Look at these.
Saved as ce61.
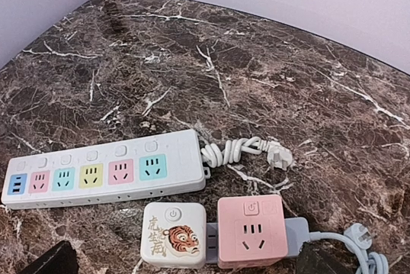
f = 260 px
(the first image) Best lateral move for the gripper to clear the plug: left.
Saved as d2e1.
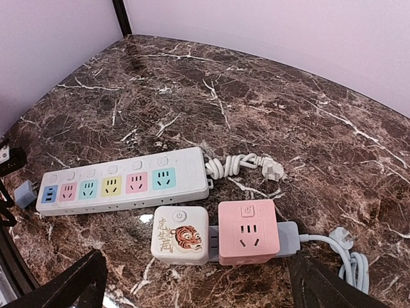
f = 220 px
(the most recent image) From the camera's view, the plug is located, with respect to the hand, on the right.
